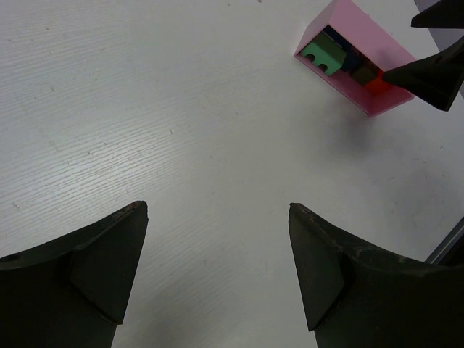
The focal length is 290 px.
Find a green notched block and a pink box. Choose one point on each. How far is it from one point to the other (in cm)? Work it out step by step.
Green notched block: at (328, 54), depth: about 40.6 cm
Pink box: at (342, 14), depth: about 37.1 cm
Gap in the image plane: about 3.8 cm
Depth gap = 40.6 - 37.1 = 3.5 cm
Distance = sqrt(gap in the image plane^2 + depth gap^2) = sqrt(3.8^2 + 3.5^2) = 5.2 cm
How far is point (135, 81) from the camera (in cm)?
32.1
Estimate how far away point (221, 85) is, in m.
0.365
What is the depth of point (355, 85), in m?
0.462
